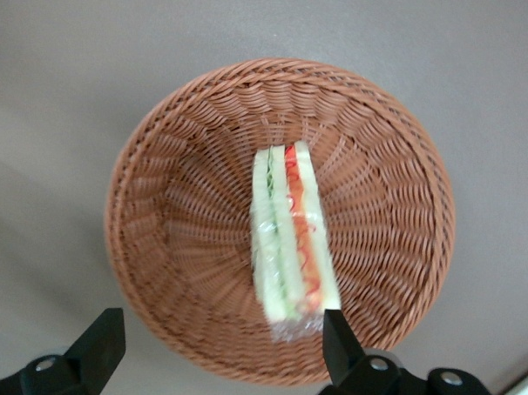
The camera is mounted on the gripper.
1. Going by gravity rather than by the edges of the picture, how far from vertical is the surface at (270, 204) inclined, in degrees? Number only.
38
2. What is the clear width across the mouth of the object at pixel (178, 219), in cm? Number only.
27.2
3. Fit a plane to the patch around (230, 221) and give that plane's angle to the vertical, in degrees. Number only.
84
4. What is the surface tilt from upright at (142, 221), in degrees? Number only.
30
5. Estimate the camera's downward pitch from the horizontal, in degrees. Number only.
75
